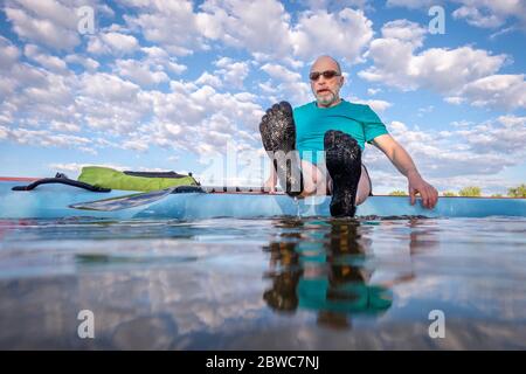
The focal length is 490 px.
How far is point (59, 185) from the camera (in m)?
1.98
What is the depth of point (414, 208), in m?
2.20
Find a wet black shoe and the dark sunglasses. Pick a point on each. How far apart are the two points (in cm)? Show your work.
Wet black shoe: at (282, 146), depth ≈ 170.5 cm
Dark sunglasses: at (324, 74), depth ≈ 204.6 cm
Difference across the image ≈ 38.4 cm
Depth difference = 204.6 − 170.5 = 34.1 cm
Total distance = √(difference across the image² + depth difference²) = √(38.4² + 34.1²) = 51.4 cm
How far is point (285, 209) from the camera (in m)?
2.05
